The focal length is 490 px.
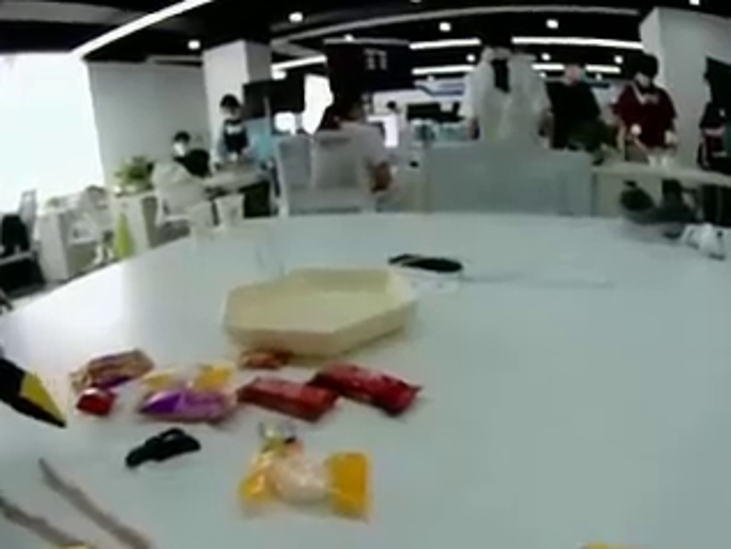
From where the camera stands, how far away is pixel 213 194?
3749 mm

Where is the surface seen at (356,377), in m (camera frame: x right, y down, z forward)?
(-0.007, 0.081, 0.377)

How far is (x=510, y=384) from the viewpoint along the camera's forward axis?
37.2cm

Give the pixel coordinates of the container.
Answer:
(319, 310)

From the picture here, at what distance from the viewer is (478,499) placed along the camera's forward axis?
24.7 centimetres

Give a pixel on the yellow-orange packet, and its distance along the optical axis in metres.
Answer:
(307, 480), 0.254 metres

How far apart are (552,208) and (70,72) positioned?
18.393 feet

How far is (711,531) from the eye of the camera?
0.188m

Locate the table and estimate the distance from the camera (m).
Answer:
(699, 448), 0.257 m

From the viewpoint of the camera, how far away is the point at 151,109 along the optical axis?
5558 mm

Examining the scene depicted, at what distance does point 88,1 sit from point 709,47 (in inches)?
253.80

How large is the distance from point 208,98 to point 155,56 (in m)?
0.970

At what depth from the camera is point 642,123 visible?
3.472m

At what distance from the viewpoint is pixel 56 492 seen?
25.8cm

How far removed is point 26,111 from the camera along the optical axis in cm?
414.7

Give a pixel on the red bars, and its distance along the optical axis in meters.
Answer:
[323, 400], 0.347 meters

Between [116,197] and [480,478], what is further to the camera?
[116,197]

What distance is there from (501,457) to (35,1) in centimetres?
493.2

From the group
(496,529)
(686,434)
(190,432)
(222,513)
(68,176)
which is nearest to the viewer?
(496,529)

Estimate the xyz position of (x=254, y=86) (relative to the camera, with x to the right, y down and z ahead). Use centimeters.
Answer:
(-97.0, -171.9, 410.2)

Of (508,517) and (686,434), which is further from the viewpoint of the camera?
(686,434)
